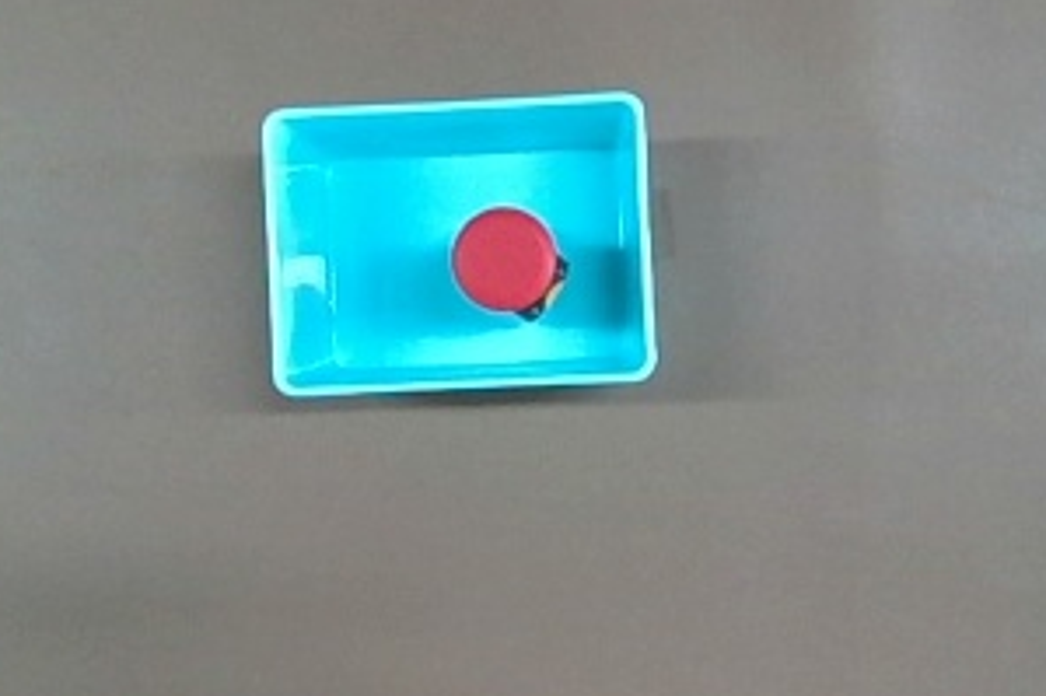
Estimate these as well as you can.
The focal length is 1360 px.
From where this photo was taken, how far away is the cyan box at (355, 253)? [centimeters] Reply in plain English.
Looking through the camera, the cyan box at (355, 253) is about 57.8 cm away.
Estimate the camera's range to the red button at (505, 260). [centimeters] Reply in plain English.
The distance from the camera to the red button at (505, 260) is 49.9 cm.
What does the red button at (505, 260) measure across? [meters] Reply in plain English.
The red button at (505, 260) measures 0.040 m across.
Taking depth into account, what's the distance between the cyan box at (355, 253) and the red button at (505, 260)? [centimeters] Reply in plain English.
The distance separating the cyan box at (355, 253) and the red button at (505, 260) is roughly 10.5 cm.
